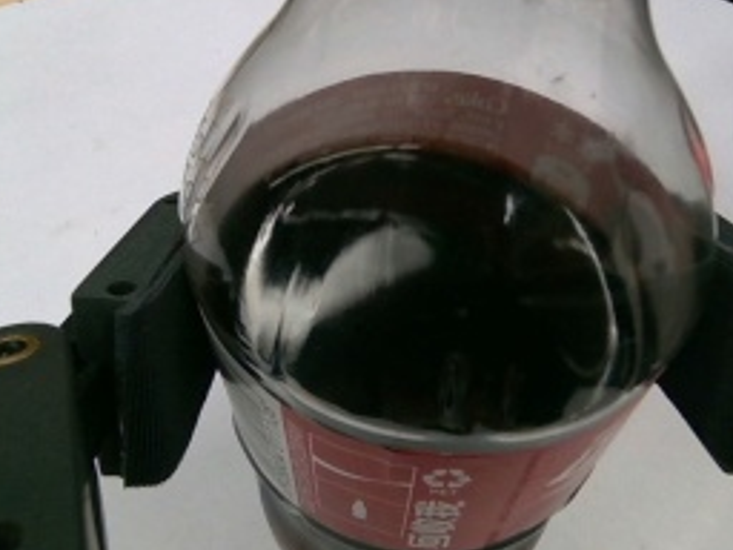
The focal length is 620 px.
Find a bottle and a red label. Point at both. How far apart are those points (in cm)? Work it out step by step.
Bottle: at (448, 210), depth ~ 6.7 cm
Red label: at (425, 502), depth ~ 7.6 cm
Gap across the image ~ 3.6 cm
Depth gap = 7.6 - 6.7 = 0.9 cm
Distance = sqrt(gap across the image**2 + depth gap**2) = sqrt(3.6**2 + 0.9**2) = 3.7 cm
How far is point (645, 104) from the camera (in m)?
0.070
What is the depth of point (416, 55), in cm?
6.6
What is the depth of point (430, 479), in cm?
7.2
